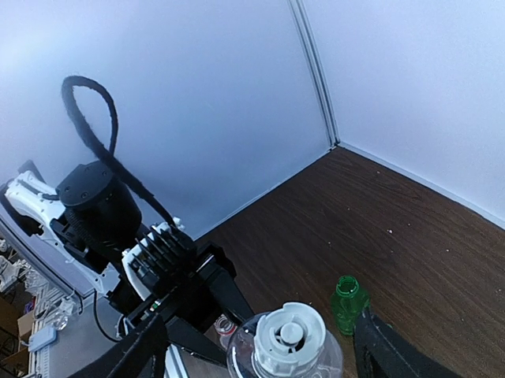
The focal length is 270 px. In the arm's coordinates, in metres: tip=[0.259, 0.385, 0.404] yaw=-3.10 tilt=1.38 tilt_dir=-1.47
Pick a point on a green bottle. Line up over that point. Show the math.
Green bottle: at (351, 298)
Spot straight below the gripper: (272, 343)
Offset right in the picture: about 0.049 m
Offset up in the picture: about 0.137 m
Picture right, in the arm's axes = (cos(yaw), sin(yaw)) = (cos(-3.10), sin(-3.10)) = (-0.999, -0.042)
Picture up, in the arm's axes = (-sin(yaw), cos(yaw)) = (0.042, -0.999)
Move = offset right * picture right + offset up * picture up = 0.049 * (-0.999, -0.042) + 0.137 * (0.042, -0.999) = (-0.043, -0.139) m
Target = tip + move = (0.259, 0.385) + (-0.043, -0.139) = (0.216, 0.246) m
Length of the move = sqrt((-0.043)^2 + (-0.139)^2) = 0.145 m
Lined up already (within 0.02 m)? 0.145 >= 0.02, so no
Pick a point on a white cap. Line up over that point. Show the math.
White cap: at (289, 336)
Spot straight below the gripper: (272, 343)
Offset right in the picture: about 0.008 m
Offset up in the picture: about 0.003 m
Picture right, in the arm's axes = (cos(yaw), sin(yaw)) = (cos(-3.10), sin(-3.10)) = (-0.999, -0.042)
Picture up, in the arm's axes = (-sin(yaw), cos(yaw)) = (0.042, -0.999)
Move = offset right * picture right + offset up * picture up = 0.008 * (-0.999, -0.042) + 0.003 * (0.042, -0.999) = (-0.008, -0.003) m
Target = tip + move = (0.259, 0.385) + (-0.008, -0.003) = (0.251, 0.382) m
Length of the move = sqrt((-0.008)^2 + (-0.003)^2) = 0.009 m
Lined up already (within 0.02 m)? 0.009 < 0.02, so yes
